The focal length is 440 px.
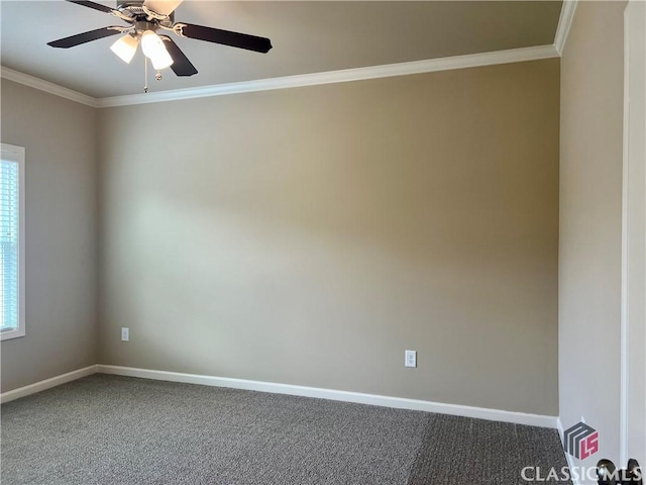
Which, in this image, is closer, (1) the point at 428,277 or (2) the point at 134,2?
(2) the point at 134,2

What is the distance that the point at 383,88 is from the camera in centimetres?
334

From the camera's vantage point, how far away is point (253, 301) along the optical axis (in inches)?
146

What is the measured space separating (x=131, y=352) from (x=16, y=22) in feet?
9.13

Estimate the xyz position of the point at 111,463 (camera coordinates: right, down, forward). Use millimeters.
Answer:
(-1209, 1261, 2502)

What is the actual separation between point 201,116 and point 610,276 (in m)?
3.35

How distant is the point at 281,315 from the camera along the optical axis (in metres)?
3.64

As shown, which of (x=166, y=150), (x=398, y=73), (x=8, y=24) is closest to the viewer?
(x=8, y=24)

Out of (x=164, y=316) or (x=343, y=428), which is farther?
(x=164, y=316)

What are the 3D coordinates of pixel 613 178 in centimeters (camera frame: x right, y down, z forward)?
(101, -22, 152)

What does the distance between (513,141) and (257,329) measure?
8.06 feet

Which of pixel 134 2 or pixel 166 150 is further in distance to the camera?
pixel 166 150

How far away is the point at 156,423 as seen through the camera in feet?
9.95

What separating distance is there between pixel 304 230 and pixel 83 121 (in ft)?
7.78

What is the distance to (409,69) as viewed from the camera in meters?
3.25

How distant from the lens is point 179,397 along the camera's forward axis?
3.53 metres

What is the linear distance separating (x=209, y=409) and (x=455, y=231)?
2252 millimetres

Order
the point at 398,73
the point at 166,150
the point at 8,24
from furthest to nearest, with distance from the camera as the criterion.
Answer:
the point at 166,150 → the point at 398,73 → the point at 8,24

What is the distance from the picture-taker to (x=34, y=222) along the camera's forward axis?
11.9ft

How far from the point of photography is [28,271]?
11.8ft

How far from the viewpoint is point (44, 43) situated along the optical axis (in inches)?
116

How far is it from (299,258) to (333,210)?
0.48 metres

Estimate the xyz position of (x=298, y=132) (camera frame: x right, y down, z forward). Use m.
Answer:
(-0.20, -0.89, 3.57)
